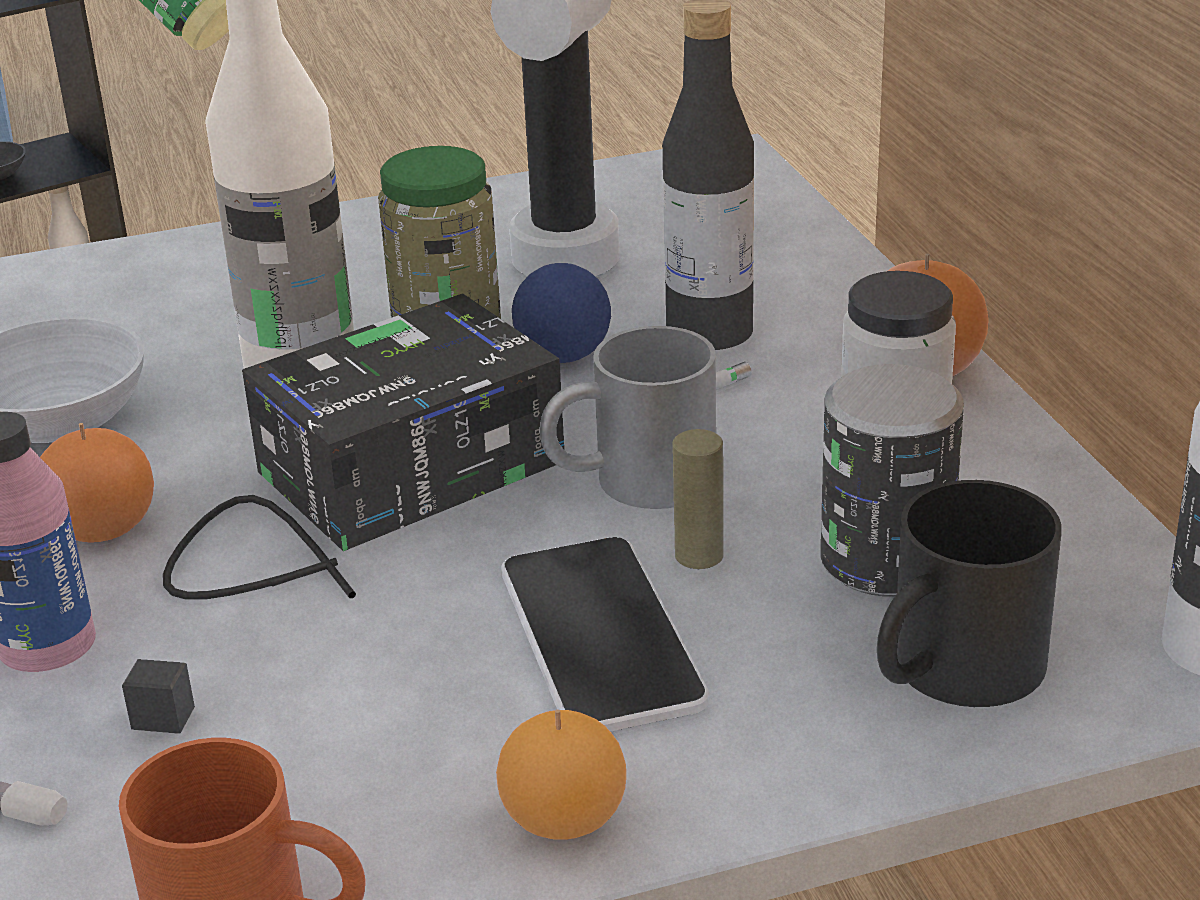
farther from lens, the jar at (x=438, y=229) or the phone at (x=603, y=634): The jar.
measured depth of the surface at (x=88, y=423): 121.5 cm.
depth at the block at (x=158, y=696): 97.5 cm.
the surface at (x=553, y=194) distance from lens: 138.0 cm.
measured depth of the cylinder at (x=698, y=498): 106.8 cm.
depth at the surface at (x=209, y=893): 81.7 cm.
the surface at (x=581, y=563) distance to camera: 108.9 cm.
depth at the surface at (x=726, y=66): 122.5 cm.
